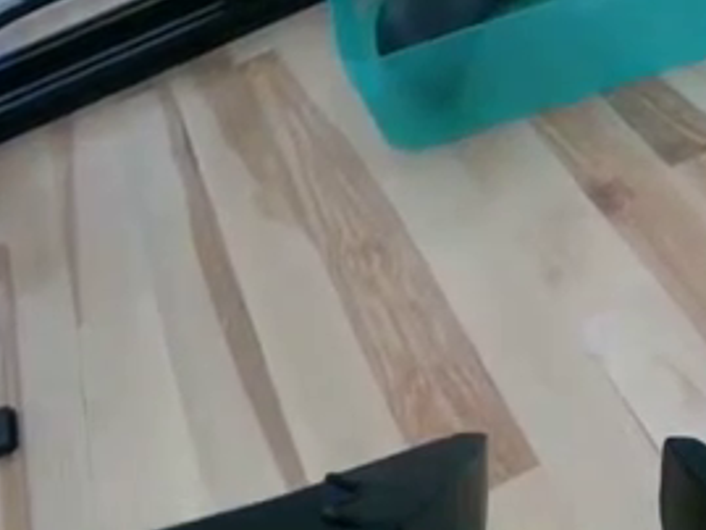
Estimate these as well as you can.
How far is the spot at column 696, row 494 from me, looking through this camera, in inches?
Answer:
I'd say 3 in.
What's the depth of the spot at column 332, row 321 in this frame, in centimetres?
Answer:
It's 42 cm away.
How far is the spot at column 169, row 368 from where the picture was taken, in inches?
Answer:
17 in from the camera.
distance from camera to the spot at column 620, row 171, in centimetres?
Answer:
Roughly 43 cm.
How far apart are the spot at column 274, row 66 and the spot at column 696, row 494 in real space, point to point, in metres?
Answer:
I'd say 0.54 m.
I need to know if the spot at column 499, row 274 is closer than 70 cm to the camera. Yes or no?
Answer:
Yes
